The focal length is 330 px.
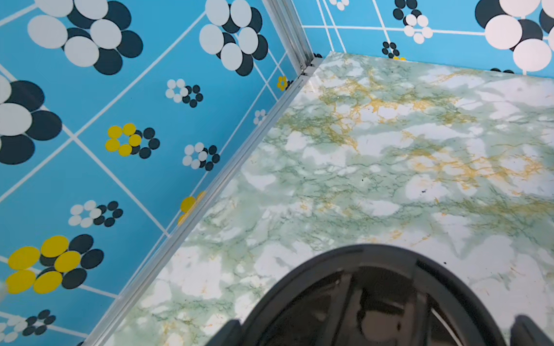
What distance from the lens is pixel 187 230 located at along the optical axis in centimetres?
57.5

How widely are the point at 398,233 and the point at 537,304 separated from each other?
0.17 m

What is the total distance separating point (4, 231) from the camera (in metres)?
0.47

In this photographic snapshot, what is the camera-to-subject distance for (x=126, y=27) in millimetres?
498

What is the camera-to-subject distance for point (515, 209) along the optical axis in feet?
1.14

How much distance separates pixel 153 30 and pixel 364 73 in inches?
13.80

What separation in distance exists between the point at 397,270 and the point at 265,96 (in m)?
0.64

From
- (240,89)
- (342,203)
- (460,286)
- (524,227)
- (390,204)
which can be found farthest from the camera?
(240,89)

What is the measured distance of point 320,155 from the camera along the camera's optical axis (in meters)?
0.54

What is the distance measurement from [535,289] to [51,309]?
60.1cm

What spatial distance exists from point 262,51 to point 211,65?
119 millimetres

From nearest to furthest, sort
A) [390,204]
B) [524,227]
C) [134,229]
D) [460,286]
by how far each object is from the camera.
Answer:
[460,286] → [524,227] → [390,204] → [134,229]

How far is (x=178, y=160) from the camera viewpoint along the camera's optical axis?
0.60 meters

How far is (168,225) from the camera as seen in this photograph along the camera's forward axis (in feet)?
2.03

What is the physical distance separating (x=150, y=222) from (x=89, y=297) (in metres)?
0.12

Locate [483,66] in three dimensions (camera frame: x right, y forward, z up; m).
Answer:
(0.347, 0.477, 0.169)

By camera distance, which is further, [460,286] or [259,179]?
[259,179]

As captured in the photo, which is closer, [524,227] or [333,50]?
[524,227]

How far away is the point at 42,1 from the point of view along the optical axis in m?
0.44

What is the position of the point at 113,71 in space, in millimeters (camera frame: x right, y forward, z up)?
(-208, 503, 130)

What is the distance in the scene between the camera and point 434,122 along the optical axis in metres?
0.47

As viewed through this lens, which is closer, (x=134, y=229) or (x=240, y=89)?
(x=134, y=229)

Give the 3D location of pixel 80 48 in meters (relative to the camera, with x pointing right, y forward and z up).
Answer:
(-0.231, 0.472, 0.146)
